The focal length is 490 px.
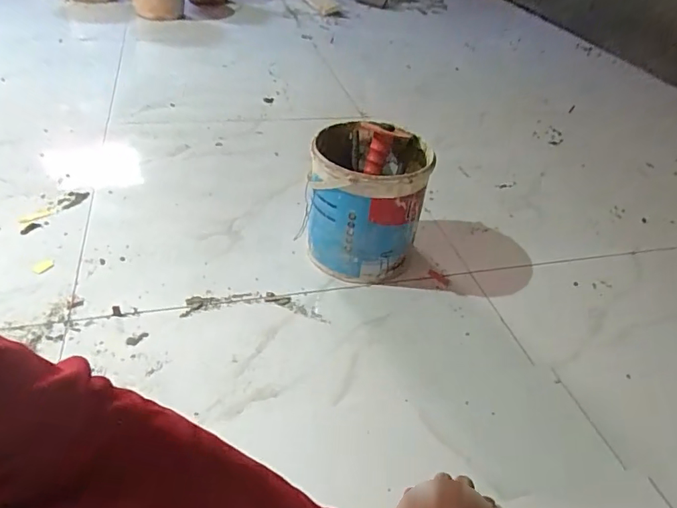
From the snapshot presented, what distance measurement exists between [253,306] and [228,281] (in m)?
0.059

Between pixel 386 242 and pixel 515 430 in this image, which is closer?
pixel 515 430

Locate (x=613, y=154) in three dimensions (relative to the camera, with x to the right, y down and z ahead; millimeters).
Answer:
(691, -250, 1218)

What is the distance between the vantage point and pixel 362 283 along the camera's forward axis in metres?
0.759

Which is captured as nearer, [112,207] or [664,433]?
[664,433]

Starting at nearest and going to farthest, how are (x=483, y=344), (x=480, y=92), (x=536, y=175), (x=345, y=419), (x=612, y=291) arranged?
(x=345, y=419)
(x=483, y=344)
(x=612, y=291)
(x=536, y=175)
(x=480, y=92)

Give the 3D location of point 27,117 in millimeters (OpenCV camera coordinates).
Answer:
(-699, -306, 1113)

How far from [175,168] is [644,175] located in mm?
1063

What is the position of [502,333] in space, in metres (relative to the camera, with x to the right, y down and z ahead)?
(0.239, 0.116, 0.708)

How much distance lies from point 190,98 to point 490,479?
1051mm

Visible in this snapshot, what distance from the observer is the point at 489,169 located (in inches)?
42.31

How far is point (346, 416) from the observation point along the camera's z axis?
1.882ft

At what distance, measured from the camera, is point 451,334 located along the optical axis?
0.697 meters

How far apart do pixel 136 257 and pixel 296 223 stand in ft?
0.864

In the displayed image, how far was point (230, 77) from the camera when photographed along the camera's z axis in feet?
4.476

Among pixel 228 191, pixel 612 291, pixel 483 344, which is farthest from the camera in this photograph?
pixel 228 191

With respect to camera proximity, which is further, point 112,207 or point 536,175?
point 536,175

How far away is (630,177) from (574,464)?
2.673ft

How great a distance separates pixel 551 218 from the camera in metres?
0.980

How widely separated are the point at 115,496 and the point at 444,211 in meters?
0.792

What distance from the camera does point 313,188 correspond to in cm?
71.6

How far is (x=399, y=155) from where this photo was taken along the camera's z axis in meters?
0.762

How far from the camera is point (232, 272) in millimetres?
753
